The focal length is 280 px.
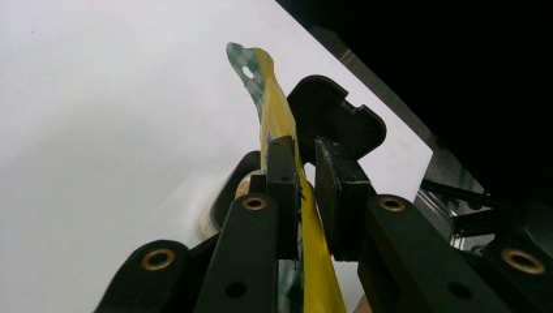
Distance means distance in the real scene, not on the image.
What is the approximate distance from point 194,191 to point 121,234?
73 mm

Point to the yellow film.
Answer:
[275, 108]

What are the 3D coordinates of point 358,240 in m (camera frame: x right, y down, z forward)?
(0.025, 0.025, 0.084)

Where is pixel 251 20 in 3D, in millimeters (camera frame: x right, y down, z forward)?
(-34, -194, 402)

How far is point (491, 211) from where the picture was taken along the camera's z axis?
1287mm

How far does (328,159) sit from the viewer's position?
0.311ft

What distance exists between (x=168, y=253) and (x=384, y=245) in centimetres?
4.8

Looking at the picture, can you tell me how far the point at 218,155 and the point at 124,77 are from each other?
128mm

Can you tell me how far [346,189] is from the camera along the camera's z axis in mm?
79

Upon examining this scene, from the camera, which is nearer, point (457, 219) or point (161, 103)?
point (161, 103)

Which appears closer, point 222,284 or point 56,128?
point 222,284

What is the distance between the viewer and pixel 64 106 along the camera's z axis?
0.858 feet

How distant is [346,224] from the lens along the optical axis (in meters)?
0.082

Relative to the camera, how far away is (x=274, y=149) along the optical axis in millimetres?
103

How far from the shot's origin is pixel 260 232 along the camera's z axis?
0.208ft

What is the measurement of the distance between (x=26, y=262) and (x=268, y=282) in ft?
0.830

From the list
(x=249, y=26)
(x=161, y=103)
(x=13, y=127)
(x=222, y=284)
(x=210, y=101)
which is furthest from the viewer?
(x=249, y=26)

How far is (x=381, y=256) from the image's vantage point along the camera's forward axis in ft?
0.228
